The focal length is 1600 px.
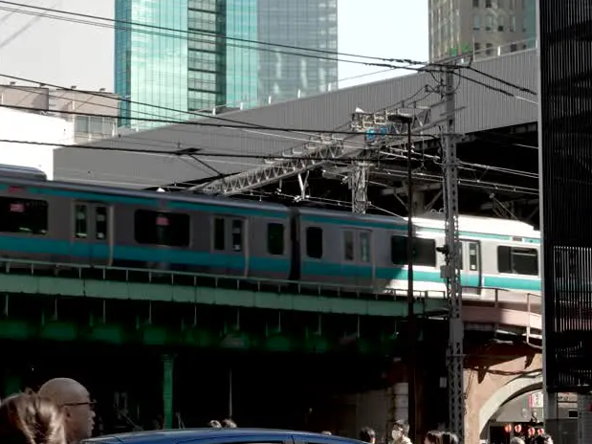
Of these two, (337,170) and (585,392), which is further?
(337,170)

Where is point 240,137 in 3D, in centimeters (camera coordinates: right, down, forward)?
(-272, -415, 7838)

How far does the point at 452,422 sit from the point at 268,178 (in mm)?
19300

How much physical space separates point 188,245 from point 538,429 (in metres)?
11.3

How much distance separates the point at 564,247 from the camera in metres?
38.9

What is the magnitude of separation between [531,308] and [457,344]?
19454mm

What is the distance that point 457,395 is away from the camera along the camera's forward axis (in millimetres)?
36078

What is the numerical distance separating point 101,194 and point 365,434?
21.8 meters

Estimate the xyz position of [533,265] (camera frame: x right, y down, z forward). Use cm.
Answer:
(821, 151, 5568)

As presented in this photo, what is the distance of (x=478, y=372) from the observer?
55.6 metres

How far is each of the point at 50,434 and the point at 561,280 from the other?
3560cm

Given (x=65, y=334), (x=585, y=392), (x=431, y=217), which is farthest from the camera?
(x=431, y=217)

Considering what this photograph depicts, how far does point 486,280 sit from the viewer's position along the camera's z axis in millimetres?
53455

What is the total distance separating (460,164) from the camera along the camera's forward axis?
46.6 m

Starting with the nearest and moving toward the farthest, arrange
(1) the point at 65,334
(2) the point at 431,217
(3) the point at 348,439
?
(3) the point at 348,439
(1) the point at 65,334
(2) the point at 431,217

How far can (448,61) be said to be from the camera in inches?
1491

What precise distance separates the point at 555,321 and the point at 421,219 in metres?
12.9

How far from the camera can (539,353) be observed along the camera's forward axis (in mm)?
57072

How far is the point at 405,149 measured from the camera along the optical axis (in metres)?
57.4

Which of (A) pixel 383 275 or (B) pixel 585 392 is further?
(A) pixel 383 275

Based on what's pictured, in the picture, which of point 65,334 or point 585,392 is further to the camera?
point 65,334

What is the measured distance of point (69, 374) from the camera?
187 ft

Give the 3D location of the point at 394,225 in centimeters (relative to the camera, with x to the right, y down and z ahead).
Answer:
(309, 11, 5030)
